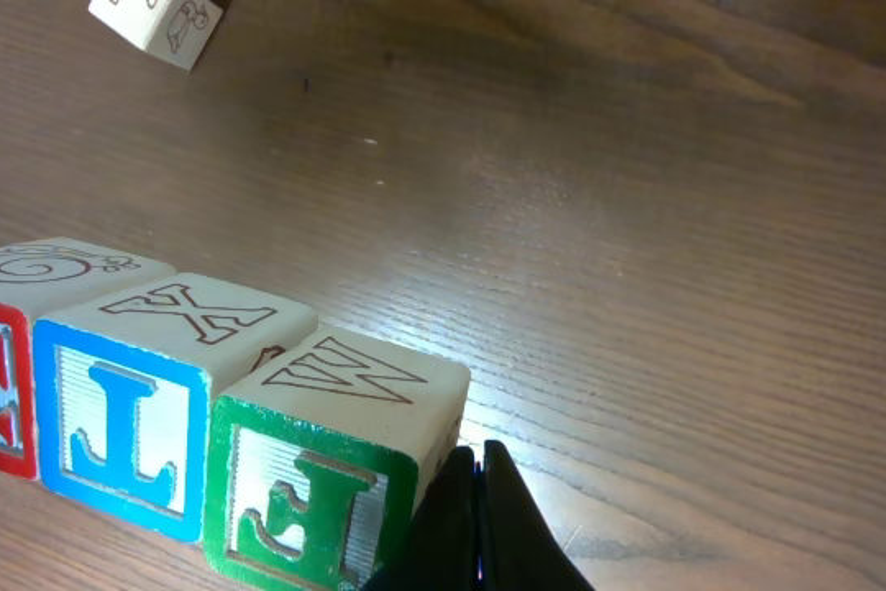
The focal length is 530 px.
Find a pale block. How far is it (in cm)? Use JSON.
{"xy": [146, 350], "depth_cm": 8.9}
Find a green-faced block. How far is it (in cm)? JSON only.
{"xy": [335, 426], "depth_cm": 8.3}
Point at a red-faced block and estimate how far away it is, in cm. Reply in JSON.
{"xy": [15, 281], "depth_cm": 10.2}
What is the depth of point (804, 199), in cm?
20.1
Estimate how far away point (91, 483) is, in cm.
9.7
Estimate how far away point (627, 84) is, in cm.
20.6
